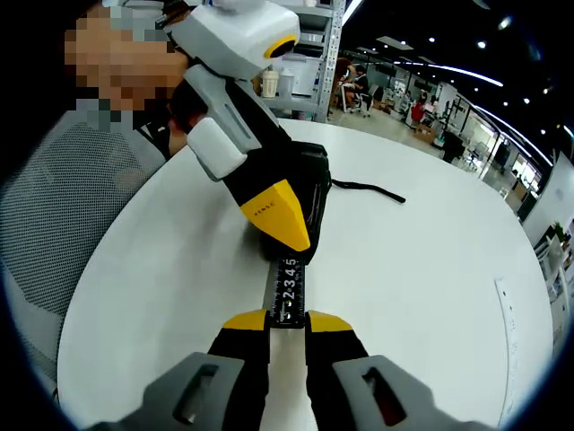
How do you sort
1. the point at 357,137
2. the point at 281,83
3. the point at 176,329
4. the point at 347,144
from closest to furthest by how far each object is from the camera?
1. the point at 176,329
2. the point at 347,144
3. the point at 357,137
4. the point at 281,83

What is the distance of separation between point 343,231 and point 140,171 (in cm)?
32.0

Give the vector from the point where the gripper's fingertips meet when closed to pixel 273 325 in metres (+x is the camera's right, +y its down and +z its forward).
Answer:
(-0.015, 0.005, -0.016)

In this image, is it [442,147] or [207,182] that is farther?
[442,147]

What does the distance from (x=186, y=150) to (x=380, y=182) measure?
346 mm

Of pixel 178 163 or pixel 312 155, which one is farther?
pixel 178 163

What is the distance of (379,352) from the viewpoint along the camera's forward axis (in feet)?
0.357

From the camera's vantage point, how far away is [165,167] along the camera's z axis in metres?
0.254

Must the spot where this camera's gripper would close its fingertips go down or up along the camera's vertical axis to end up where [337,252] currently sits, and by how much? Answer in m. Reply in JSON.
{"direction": "up", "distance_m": 0.032}

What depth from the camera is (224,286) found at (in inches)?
5.47

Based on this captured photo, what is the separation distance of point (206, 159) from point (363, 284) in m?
0.153

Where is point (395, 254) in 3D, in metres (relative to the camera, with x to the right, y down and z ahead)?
(0.112, 0.035, 0.177)

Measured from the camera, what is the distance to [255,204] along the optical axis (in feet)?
0.356

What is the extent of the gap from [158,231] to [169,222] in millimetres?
17

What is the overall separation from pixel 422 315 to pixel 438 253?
0.093 meters

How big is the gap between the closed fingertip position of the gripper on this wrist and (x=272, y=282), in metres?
0.031

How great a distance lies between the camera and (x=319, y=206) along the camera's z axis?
12.9 centimetres

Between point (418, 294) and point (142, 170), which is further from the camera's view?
point (142, 170)

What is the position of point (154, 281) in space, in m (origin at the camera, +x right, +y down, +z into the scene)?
(-0.120, 0.053, 0.130)

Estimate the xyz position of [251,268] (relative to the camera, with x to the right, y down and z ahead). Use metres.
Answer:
(-0.033, 0.040, 0.154)

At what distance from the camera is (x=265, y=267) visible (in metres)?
0.157

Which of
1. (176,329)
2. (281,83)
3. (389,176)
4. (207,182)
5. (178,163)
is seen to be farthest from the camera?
(281,83)

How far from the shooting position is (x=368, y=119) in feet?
11.166

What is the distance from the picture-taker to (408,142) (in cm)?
282.5

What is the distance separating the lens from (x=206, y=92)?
79mm

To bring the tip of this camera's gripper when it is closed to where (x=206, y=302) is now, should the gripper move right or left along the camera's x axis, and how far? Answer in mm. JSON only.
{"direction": "left", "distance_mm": 69}

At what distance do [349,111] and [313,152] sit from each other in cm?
429.4
